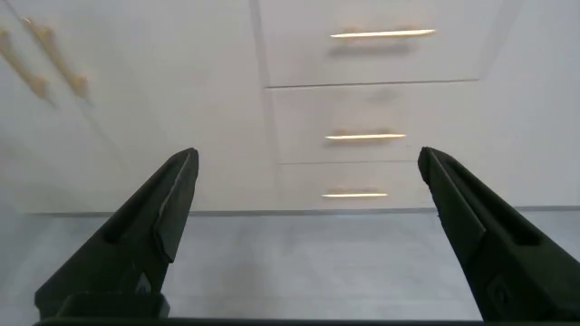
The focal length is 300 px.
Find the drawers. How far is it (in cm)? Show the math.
Pixel: (381, 62)
Opposite edges: (264, 43), (494, 43)
Size in pixels = 494 − 264 = 230 px
Physical size ≈ 41.2 cm
Distance from the camera = focal length × physical size ÷ size in pixels = 300 × 41.2 ÷ 230 = 53.7 cm
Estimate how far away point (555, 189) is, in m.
0.890
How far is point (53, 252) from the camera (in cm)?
94.9
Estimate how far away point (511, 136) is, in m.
0.711
